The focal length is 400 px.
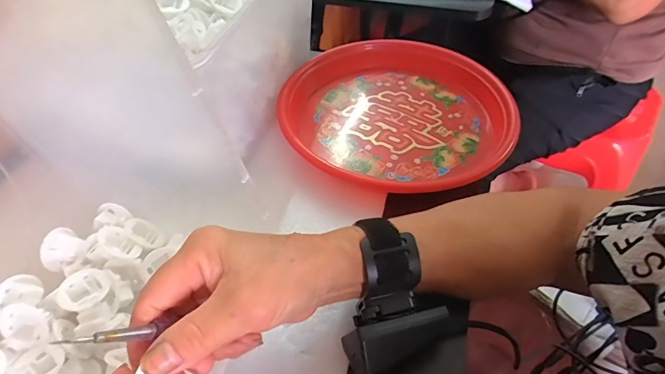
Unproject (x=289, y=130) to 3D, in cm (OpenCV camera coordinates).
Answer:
(-4.1, -5.4, 38.7)

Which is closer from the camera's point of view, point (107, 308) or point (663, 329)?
point (663, 329)

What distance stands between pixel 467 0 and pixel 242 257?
575 mm

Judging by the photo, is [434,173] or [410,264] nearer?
[410,264]

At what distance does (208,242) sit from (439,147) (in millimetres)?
270

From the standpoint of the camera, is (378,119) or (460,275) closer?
(460,275)

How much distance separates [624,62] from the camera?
694 mm

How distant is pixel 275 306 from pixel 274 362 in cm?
9.4

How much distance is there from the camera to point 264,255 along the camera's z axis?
216 mm

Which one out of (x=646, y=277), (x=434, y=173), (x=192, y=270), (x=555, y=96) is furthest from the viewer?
(x=555, y=96)

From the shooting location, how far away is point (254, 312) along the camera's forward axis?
202 mm

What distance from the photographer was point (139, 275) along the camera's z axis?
12.01 inches

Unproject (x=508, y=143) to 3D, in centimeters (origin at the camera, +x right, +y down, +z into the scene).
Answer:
(16.3, -4.0, 37.2)

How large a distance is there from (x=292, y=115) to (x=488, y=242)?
0.754 ft

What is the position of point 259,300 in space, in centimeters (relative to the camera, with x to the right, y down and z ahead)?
(-3.7, 5.8, 20.4)

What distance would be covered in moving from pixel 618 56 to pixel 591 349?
0.48 m

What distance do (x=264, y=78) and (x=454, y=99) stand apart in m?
0.21

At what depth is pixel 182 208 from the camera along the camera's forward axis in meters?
0.36

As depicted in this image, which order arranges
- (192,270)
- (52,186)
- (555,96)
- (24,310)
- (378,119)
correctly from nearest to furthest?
(192,270) → (24,310) → (52,186) → (378,119) → (555,96)

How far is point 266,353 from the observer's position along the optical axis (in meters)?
0.28

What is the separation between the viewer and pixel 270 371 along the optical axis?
276 mm

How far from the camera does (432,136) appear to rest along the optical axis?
420 mm

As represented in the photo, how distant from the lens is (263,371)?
0.906 feet
